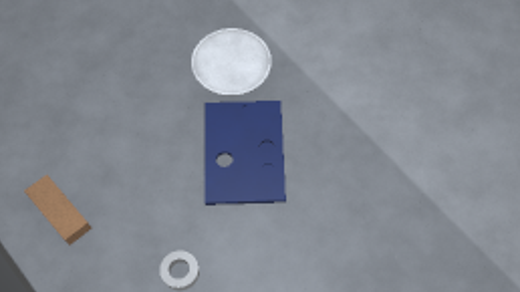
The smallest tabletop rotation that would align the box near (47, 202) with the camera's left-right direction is 49 degrees.
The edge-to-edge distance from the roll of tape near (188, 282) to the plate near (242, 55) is 29 cm.
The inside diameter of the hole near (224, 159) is 3 cm.
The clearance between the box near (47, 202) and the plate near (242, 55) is 29 cm.
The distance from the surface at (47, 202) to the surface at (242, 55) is 42 cm.
